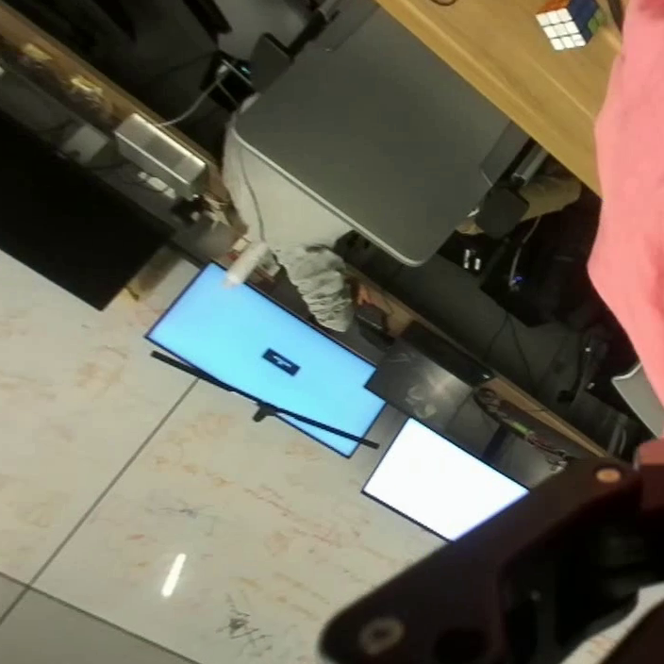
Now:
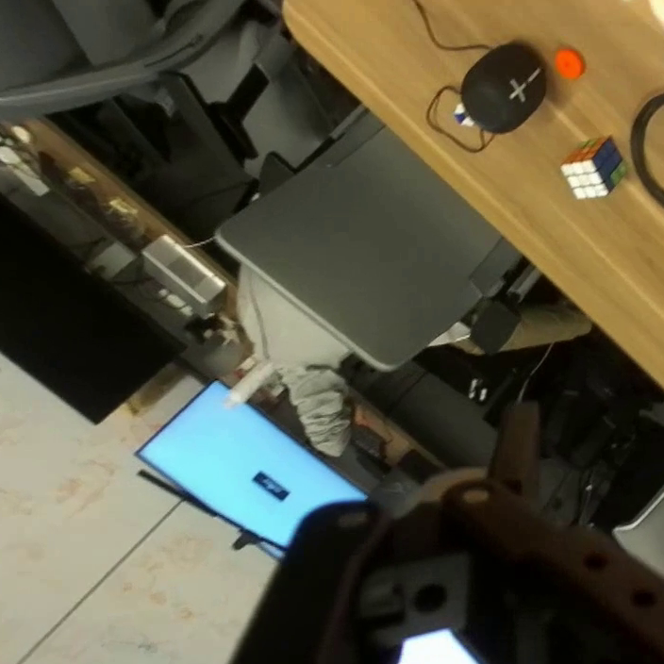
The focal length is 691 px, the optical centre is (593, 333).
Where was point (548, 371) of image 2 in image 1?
[539, 238]
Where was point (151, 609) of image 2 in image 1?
[184, 479]
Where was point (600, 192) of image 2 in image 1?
[577, 43]
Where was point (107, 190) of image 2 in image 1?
[66, 67]
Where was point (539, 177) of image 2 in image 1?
[513, 29]
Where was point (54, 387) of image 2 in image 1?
[53, 276]
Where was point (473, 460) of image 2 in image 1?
[473, 329]
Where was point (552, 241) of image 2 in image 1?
[531, 98]
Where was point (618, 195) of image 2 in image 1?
[596, 45]
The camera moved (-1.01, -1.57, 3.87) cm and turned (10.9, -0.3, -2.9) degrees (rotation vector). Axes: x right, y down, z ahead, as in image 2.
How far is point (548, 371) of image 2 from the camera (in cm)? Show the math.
Match in image 1: (539, 238)
Lens distortion: small
Without the rotation = (539, 238) rotated by (-10.9, 0.3, 2.9) degrees = (545, 368)
Disparity in x = 545 - 548 = -3 px, too small to triangulate
Estimated depth ≈ 273.2 cm
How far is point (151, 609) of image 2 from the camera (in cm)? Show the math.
Match in image 1: (184, 479)
Lens distortion: small
Without the rotation = (184, 479) rotated by (-10.9, 0.3, 2.9) degrees = (155, 600)
Disparity in y = 600 - 609 = -9 px, too small to triangulate
Estimated depth ≈ 257.3 cm
